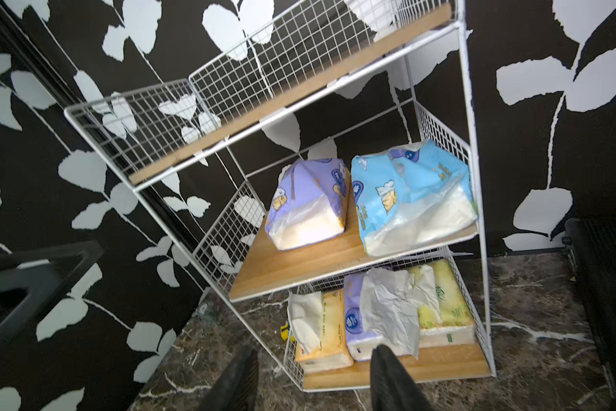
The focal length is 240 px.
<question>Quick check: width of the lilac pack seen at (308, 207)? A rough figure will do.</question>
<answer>Around 10cm</answer>
